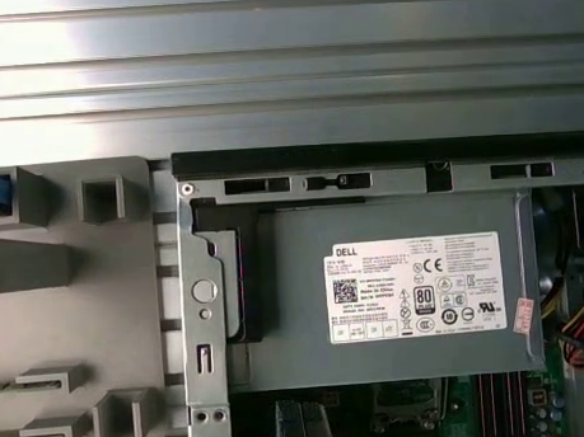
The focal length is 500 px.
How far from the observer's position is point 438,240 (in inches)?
8.71

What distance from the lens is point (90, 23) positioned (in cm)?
37.7

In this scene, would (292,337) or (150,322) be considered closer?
(292,337)

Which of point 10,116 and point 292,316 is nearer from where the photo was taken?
point 292,316

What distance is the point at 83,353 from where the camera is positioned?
1.157 feet

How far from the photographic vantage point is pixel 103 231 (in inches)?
14.18

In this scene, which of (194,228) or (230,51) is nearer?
(194,228)

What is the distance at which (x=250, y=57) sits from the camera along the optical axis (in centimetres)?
38.4

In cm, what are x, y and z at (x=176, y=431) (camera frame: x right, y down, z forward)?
(-8.4, 15.5, 35.8)

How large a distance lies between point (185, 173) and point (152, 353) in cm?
20.1

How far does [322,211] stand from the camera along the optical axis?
218 millimetres

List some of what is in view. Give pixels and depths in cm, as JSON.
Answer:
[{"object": "power supply", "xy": [396, 304], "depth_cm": 21.8}]

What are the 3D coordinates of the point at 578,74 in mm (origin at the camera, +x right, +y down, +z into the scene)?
(222, -112, 400)

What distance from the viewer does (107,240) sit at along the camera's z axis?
1.181ft

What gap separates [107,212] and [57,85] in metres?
0.108

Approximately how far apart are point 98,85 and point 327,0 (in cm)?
18.6

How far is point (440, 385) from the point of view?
1.113 ft

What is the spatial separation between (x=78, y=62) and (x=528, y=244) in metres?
0.331
